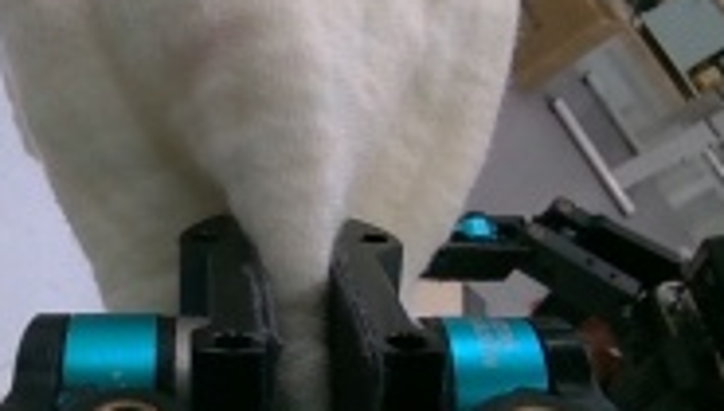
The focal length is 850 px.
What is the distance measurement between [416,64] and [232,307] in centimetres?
4.2

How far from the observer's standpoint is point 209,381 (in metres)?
0.072

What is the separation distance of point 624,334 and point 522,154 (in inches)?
105.37

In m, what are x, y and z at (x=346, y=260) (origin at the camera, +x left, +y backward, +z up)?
(0.002, -0.092, -0.006)

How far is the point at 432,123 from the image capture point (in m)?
0.108

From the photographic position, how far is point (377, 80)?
0.101 meters

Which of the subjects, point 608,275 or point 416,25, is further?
point 608,275

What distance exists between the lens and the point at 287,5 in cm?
9.1

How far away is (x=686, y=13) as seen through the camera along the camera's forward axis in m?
4.698

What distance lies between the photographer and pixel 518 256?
0.358 m

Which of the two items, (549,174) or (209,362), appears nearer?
(209,362)

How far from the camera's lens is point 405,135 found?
0.349 feet

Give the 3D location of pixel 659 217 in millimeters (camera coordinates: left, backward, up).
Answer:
(-1214, -3853, -56)

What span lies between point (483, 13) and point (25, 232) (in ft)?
0.697

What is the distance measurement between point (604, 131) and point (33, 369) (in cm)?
400.9

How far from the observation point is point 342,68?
0.314ft

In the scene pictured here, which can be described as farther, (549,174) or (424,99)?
(549,174)
